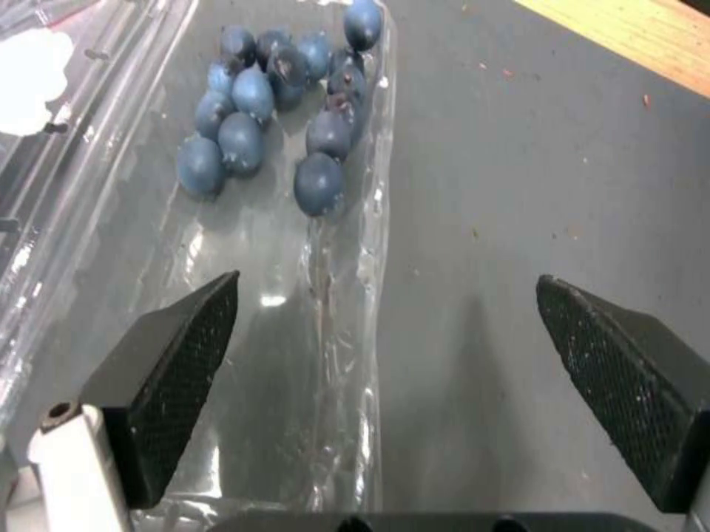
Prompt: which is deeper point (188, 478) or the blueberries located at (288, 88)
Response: The blueberries located at (288, 88)

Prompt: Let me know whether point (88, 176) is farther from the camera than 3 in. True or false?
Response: True

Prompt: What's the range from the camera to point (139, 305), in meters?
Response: Approx. 0.132 m

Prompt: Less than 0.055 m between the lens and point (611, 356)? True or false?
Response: False

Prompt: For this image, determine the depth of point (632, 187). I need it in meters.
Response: Approx. 0.186 m

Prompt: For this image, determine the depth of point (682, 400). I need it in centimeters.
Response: Approx. 6.7 cm

